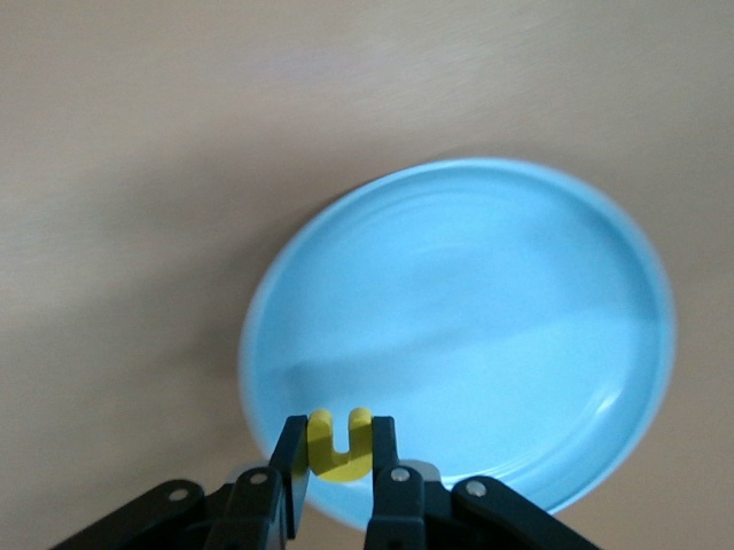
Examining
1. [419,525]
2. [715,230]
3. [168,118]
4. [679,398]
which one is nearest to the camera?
[419,525]

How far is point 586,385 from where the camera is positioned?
0.738 feet

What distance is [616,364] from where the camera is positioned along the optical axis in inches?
8.59

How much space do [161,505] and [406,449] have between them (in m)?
0.154

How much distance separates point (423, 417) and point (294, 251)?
114mm

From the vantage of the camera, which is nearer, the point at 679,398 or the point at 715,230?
the point at 715,230

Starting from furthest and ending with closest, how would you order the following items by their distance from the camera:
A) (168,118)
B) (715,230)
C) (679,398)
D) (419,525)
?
(679,398), (715,230), (168,118), (419,525)

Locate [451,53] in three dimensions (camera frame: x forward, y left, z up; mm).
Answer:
(185, -34, 94)

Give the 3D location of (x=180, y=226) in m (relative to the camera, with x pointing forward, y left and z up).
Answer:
(0.202, 0.087, 0.023)

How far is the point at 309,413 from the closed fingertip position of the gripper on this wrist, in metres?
0.062

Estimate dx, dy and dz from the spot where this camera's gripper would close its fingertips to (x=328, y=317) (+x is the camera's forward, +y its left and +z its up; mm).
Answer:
(48, 9, 40)

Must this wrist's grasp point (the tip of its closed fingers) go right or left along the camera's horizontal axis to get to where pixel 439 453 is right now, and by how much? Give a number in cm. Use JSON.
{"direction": "right", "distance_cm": 4.8}

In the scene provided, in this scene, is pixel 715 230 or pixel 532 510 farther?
pixel 715 230

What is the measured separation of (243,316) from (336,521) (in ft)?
0.446

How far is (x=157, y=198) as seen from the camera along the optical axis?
0.198m

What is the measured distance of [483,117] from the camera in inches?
7.60

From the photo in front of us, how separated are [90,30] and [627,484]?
0.352 meters

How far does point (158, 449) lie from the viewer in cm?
23.7

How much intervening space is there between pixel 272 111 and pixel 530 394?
18.6 centimetres

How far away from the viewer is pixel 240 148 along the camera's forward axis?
193mm

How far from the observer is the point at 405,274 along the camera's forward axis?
0.209m

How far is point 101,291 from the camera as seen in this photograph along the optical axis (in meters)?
0.210

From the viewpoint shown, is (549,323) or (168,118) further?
(549,323)

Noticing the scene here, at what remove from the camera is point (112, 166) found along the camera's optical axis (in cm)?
19.3

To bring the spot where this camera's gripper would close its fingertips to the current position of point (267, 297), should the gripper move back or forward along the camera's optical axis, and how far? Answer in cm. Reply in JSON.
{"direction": "forward", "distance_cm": 2.3}

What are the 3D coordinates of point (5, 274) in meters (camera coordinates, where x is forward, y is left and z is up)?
(0.206, 0.171, 0.001)

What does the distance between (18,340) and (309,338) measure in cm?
14.3
